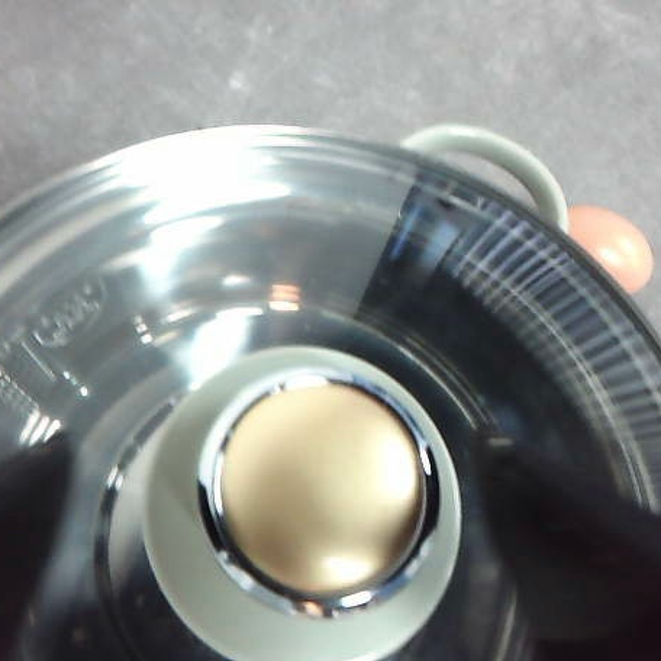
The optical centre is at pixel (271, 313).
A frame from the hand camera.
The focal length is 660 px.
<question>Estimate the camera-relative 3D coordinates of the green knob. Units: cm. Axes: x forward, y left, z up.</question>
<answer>(14.2, 2.0, -4.5)</answer>
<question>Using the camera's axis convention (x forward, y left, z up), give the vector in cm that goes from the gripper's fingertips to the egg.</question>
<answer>(19.7, -17.0, 6.2)</answer>
